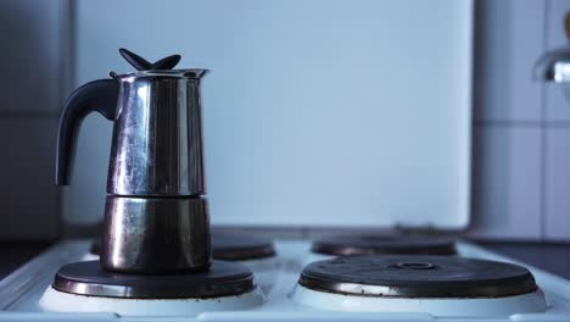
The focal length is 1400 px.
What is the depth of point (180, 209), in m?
1.048
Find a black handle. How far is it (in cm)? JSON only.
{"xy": [74, 117], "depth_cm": 106.4}
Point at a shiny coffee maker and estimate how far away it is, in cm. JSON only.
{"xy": [149, 188], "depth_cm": 104.3}
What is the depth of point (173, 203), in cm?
104.6
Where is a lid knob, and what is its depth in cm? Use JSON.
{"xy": [147, 64], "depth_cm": 106.6}
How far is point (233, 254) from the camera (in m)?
1.247
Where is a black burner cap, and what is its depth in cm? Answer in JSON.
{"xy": [418, 277], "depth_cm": 104.3}
